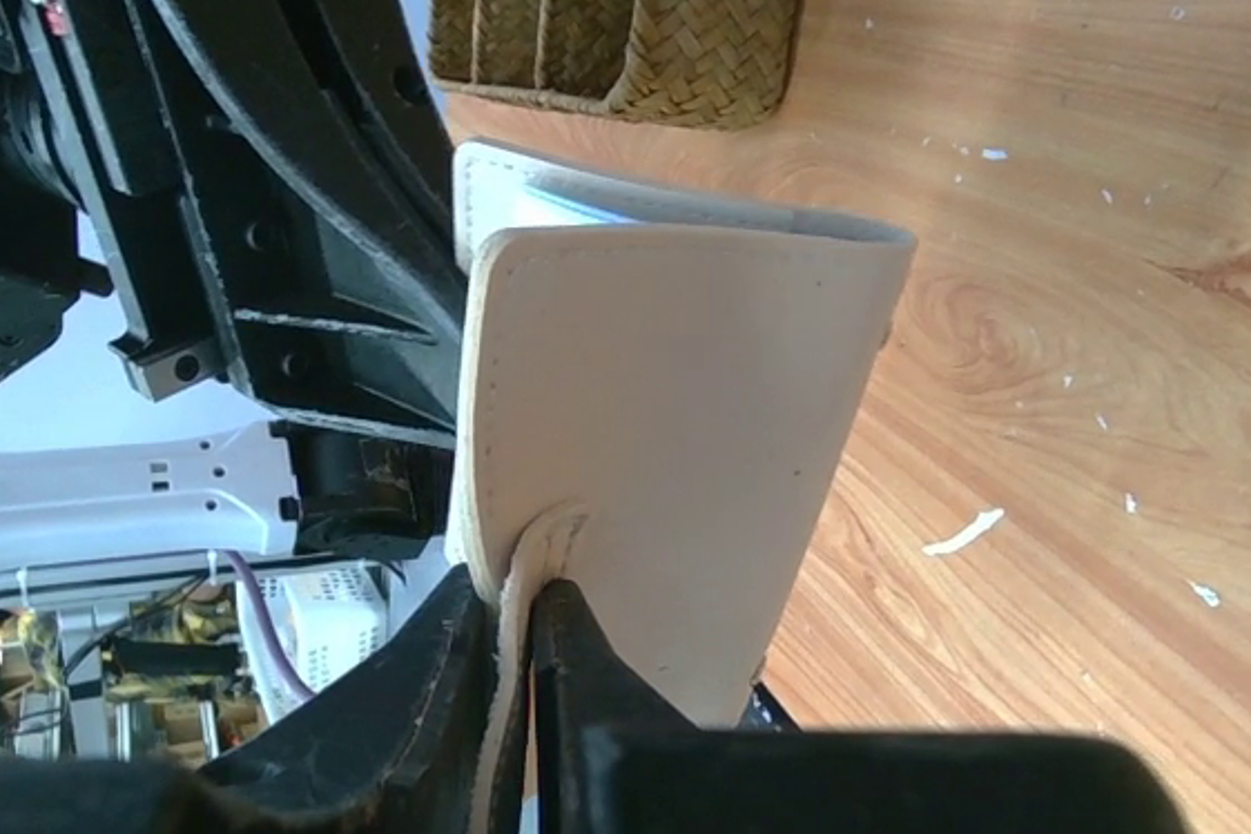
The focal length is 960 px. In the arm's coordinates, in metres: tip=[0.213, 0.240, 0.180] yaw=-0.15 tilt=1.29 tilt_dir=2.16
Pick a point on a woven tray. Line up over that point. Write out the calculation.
Woven tray: at (545, 25)
Where the gripper would land: (720, 568)
Offset right in the image: about -0.224 m
Offset up in the image: about 0.175 m
Image right, in the arm's axes = (cos(yaw), sin(yaw)) = (cos(-0.15), sin(-0.15)) = (0.989, -0.149)
Image up, in the arm's axes = (-sin(yaw), cos(yaw)) = (0.149, 0.989)
Move = offset right * image right + offset up * image up = -0.224 * (0.989, -0.149) + 0.175 * (0.149, 0.989) = (-0.195, 0.206) m
Target = tip + move = (0.213, 0.240) + (-0.195, 0.206) = (0.018, 0.446) m
Distance to move = sqrt((-0.195)^2 + 0.206^2) = 0.284 m
Lined up to begin with (within 0.02 m)? 0.284 >= 0.02, so no
